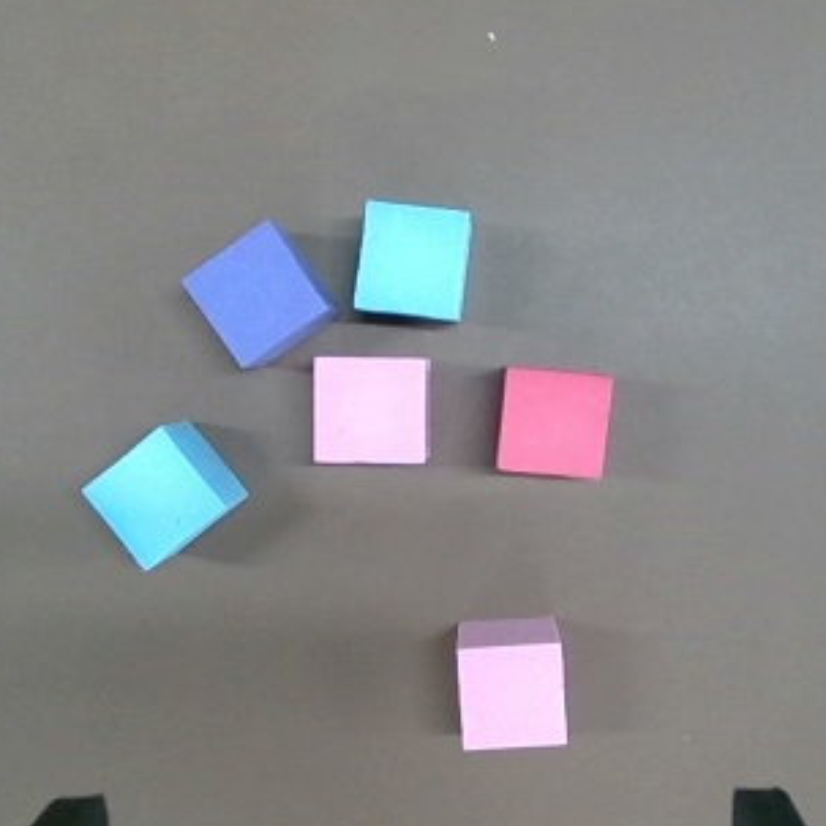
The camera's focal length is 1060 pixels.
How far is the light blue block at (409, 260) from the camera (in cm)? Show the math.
Actual size ≈ 6.1 cm
Endpoints: (359, 254), (468, 267)
Size in the image = √((468 − 359)² + (267 − 254)²) = 110 px
Depth = focal length × actual size ÷ size in the image = 1060 × 6.1 ÷ 110 = 58.8 cm
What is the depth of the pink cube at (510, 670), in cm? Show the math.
Actual size ≈ 7.4 cm
Endpoints: (508, 619), (514, 747)
Size in the image = √((514 − 508)² + (747 − 619)²) = 128 px
Depth = focal length × actual size ÷ size in the image = 1060 × 7.4 ÷ 128 = 61.3 cm
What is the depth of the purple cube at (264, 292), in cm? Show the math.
Actual size ≈ 6.5 cm
Endpoints: (213, 329), (307, 263)
Size in the image = √((307 − 213)² + (329 − 263)²) = 115 px
Depth = focal length × actual size ÷ size in the image = 1060 × 6.5 ÷ 115 = 59.9 cm
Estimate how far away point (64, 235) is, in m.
0.650
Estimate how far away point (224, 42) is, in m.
0.642
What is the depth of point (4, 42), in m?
0.643
